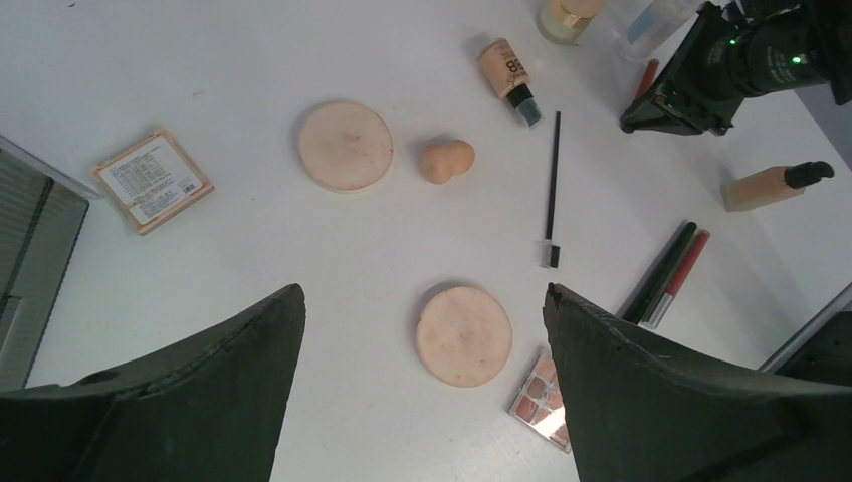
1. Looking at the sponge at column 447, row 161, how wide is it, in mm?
36 mm
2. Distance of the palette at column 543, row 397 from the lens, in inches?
15.7 in
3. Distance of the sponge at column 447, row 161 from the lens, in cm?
39.7 cm
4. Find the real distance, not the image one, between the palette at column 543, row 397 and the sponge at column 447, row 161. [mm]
235 mm
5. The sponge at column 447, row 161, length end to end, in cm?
5.4 cm
